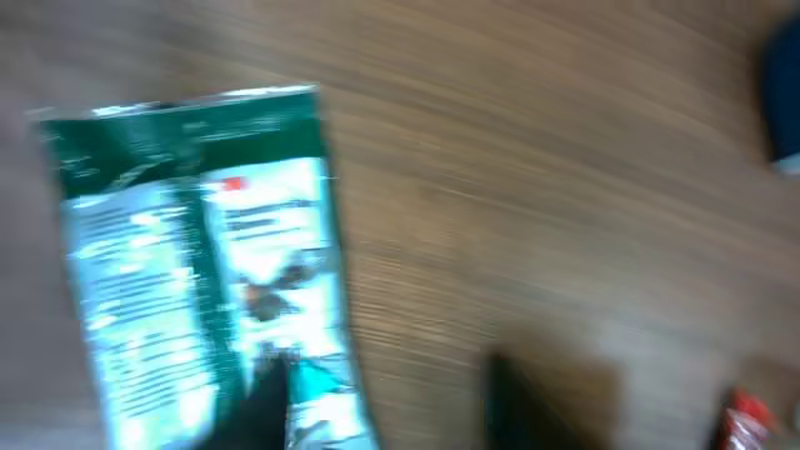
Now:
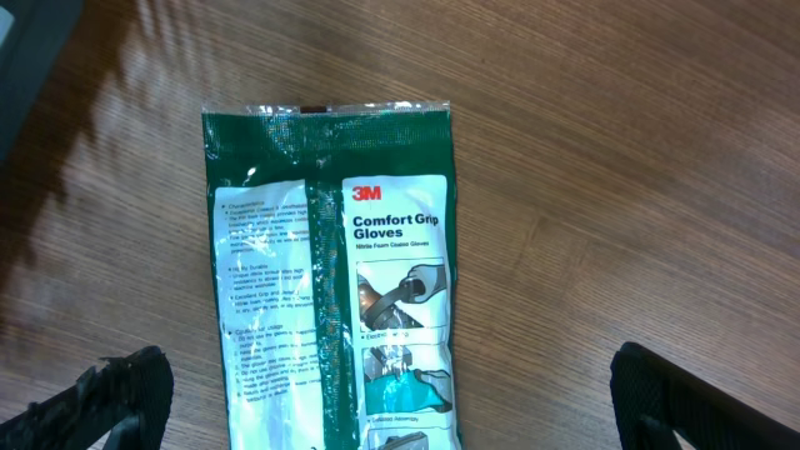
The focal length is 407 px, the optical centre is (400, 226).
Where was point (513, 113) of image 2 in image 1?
[383, 87]
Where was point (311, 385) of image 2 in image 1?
[199, 391]
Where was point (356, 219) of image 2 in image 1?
[226, 212]
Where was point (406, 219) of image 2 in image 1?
[279, 206]
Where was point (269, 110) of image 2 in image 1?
[116, 111]
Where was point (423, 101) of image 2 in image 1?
[291, 84]
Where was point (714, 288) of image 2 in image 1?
[602, 234]
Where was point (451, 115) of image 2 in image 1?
[321, 96]
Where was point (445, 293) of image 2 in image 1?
[334, 275]
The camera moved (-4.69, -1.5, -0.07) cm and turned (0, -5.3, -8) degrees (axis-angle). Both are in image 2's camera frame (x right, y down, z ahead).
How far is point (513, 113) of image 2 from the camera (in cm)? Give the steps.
Match in image 1: (383, 87)
Lens distortion: small
Corrected for the turn = (383, 87) rotated by (0, 5.3, 8) degrees = (440, 88)
Disparity in x = 440 - 513 = -73 px
Pixels from centre = 440 - 400 = 40 px
Depth = (focal length * move right - pixels from centre * move ahead) / disparity = (407 * (-4.69) - 40 * (-0.07)) / (-73) = (-1908.83 - (-2.8)) / (-73) = -1906.03 / (-73) = 26.1 cm
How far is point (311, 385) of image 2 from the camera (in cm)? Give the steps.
Match in image 1: (199, 391)
Lens distortion: small
Corrected for the turn = (199, 391) rotated by (0, 5.3, 8) degrees = (224, 358)
Disparity in x = 224 - 311 = -87 px
Pixels from centre = 224 - 400 = -176 px
Depth = (focal length * move right - pixels from centre * move ahead) / disparity = (407 * (-4.69) - (-176) * (-0.07)) / (-87) = (-1908.83 - 12.32) / (-87) = -1921.15 / (-87) = 22.1 cm
